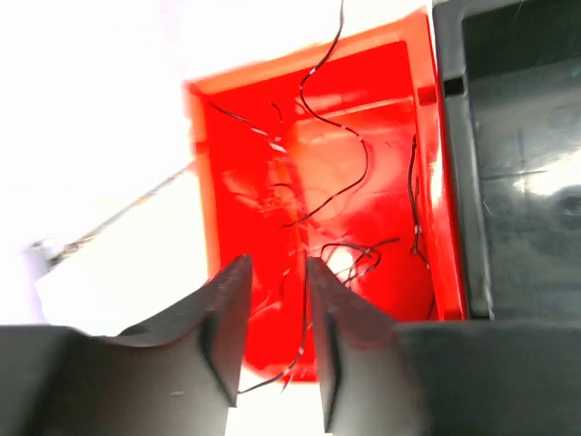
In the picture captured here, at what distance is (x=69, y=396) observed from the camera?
0.052m

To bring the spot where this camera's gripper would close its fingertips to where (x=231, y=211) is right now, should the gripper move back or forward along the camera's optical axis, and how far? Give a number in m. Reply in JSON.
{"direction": "forward", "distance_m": 0.048}

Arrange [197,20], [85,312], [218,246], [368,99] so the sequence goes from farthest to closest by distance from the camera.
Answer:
[85,312] → [197,20] → [368,99] → [218,246]

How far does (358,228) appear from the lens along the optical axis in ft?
0.751

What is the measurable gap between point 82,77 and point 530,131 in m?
0.363

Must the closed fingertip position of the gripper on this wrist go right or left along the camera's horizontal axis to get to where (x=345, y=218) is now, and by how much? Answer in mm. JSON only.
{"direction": "right", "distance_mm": 40}

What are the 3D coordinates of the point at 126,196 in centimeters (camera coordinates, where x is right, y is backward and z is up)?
(-15.6, -33.1, 2.5)

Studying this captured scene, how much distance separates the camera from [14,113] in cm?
36.4

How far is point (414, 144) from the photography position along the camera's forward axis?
21.2 cm

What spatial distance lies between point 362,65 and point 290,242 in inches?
4.86

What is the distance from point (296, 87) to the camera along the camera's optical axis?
7.04 inches

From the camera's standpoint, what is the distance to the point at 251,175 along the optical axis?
218mm

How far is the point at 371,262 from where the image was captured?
22.6 cm

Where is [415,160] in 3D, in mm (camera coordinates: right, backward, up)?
(74, -214, 38)

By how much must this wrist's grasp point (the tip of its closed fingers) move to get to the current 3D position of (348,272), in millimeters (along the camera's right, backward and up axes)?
(25, 29, 0)

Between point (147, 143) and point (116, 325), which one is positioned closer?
point (116, 325)

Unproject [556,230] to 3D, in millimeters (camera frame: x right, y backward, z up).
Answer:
(140, -188, -4)

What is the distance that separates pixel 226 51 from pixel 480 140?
0.187m

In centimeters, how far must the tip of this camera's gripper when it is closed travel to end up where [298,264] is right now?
9.6

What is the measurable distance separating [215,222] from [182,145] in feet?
0.458

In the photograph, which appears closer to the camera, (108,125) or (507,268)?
(507,268)

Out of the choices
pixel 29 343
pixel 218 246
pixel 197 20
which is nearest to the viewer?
pixel 29 343

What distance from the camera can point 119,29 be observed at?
0.308m

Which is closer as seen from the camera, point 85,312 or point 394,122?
point 394,122

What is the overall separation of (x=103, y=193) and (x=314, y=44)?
26.9 cm

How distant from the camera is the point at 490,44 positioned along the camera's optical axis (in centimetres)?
15.3

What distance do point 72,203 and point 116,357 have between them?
0.351m
